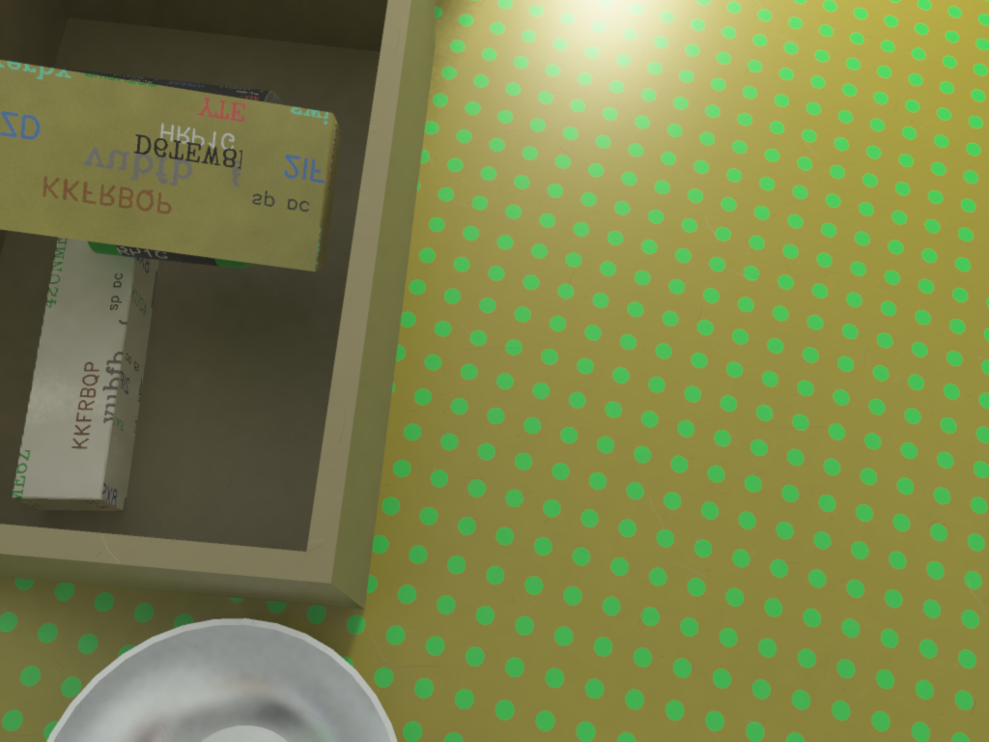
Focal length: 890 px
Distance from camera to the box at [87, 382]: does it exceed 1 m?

no

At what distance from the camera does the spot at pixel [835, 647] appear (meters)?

0.509

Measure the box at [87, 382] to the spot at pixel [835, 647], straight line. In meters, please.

0.446

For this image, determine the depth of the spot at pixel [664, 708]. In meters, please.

0.493

